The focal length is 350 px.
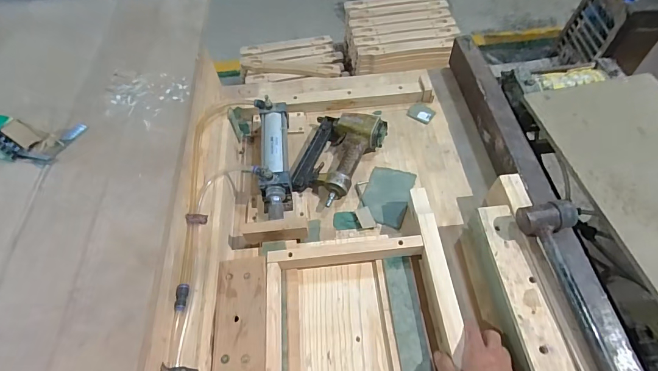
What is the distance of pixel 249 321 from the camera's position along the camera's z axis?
54.2 centimetres

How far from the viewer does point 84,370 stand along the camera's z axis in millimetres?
436

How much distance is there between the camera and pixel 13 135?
592 millimetres

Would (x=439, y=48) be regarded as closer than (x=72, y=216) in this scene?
No

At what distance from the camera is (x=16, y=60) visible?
0.718 m

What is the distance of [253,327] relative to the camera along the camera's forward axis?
537 millimetres

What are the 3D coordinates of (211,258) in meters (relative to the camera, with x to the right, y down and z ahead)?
(-0.198, 0.122, 0.583)

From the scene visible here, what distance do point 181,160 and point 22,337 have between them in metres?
0.327

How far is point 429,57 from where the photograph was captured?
1.542 m

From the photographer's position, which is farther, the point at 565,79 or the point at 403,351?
the point at 565,79

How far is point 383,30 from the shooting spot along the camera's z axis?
170.2 centimetres

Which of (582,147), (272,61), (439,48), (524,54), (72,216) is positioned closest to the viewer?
(72,216)

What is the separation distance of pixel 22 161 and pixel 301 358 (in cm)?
59.7

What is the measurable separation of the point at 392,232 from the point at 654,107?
574mm

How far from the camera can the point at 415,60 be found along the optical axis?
1.556 metres

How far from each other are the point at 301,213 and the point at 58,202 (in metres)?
0.414

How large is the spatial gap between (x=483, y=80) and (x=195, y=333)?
76.9cm

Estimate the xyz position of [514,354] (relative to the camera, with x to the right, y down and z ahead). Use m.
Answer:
(0.283, 0.258, 0.529)

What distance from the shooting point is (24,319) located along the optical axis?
0.473m

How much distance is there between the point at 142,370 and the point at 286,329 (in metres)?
0.213

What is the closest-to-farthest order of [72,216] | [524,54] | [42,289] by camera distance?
[42,289] → [72,216] → [524,54]

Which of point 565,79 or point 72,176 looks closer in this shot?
point 72,176

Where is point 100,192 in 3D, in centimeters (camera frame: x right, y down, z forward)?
(-37.8, 1.2, 57.3)
